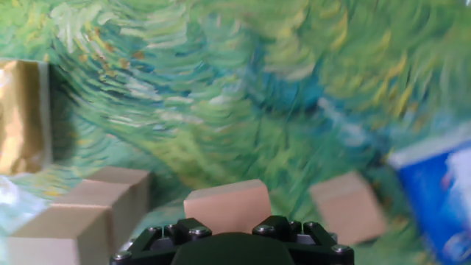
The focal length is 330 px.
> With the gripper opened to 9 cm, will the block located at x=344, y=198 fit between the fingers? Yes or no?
Yes
